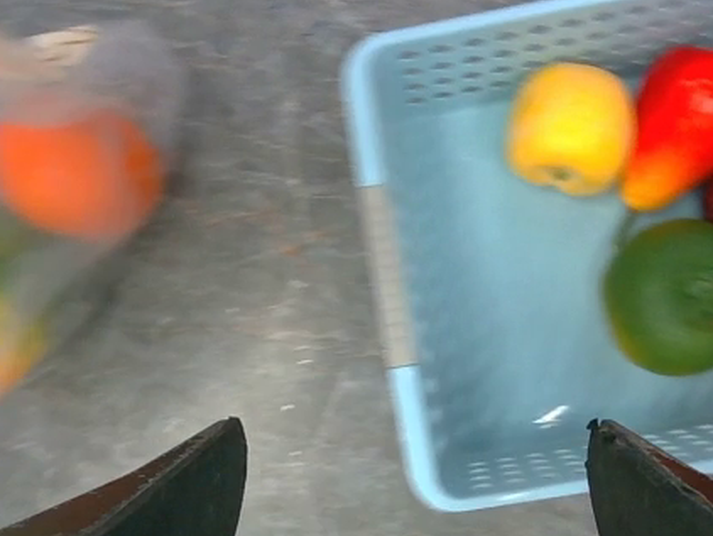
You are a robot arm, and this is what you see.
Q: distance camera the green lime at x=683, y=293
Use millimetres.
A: About 303 millimetres.
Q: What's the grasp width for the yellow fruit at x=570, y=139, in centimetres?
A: About 5.9 centimetres, judging by the image.
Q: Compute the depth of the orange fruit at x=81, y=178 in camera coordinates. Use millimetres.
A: Approximately 320 millimetres.
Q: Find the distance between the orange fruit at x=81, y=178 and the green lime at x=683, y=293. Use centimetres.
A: Close to 29.3 centimetres.
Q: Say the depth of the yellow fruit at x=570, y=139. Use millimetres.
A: About 306 millimetres from the camera.
